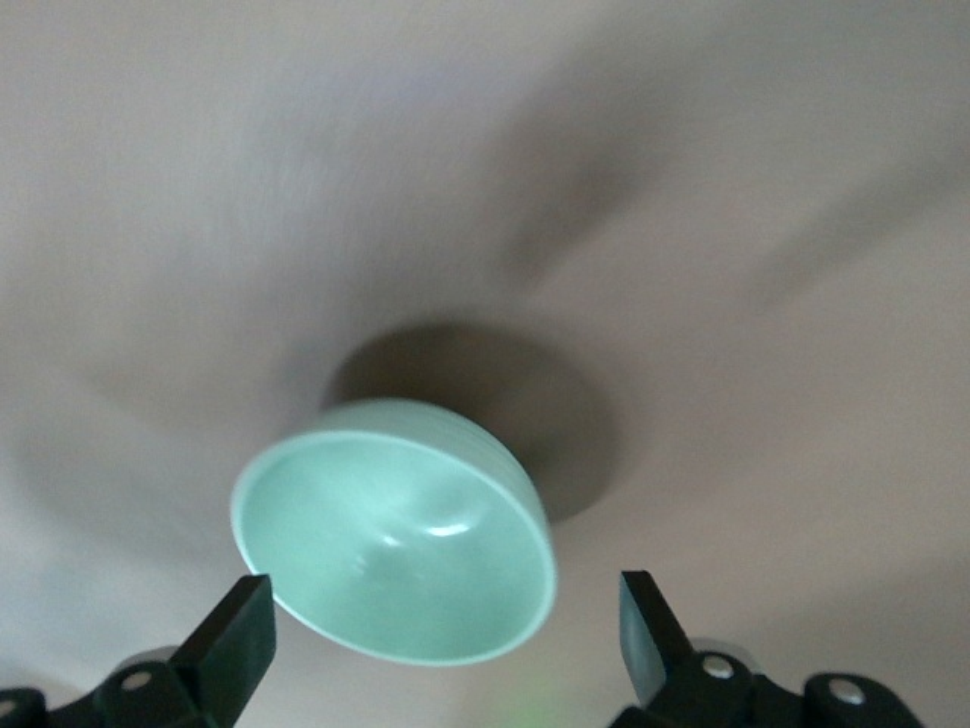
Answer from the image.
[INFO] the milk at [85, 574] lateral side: no milk visible
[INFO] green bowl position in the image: [394, 531]
